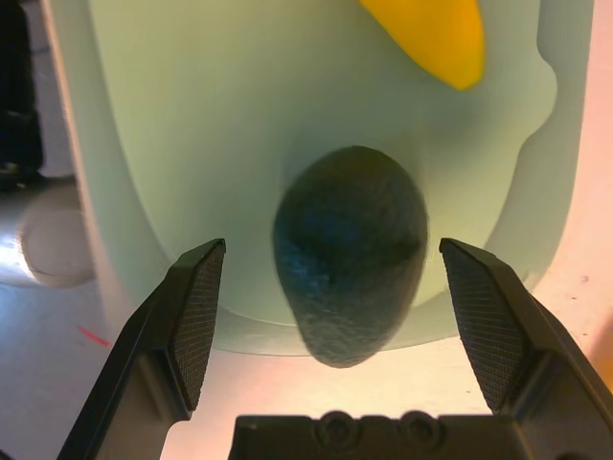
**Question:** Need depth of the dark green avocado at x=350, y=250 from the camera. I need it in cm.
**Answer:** ~10.5 cm

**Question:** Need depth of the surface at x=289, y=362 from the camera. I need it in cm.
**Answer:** ~18.6 cm

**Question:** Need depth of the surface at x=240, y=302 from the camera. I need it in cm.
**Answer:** ~17.9 cm

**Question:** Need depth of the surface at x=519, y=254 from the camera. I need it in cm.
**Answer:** ~16.5 cm

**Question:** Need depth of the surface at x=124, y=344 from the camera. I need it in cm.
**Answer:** ~8.0 cm

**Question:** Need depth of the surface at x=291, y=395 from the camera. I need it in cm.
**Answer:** ~19.2 cm

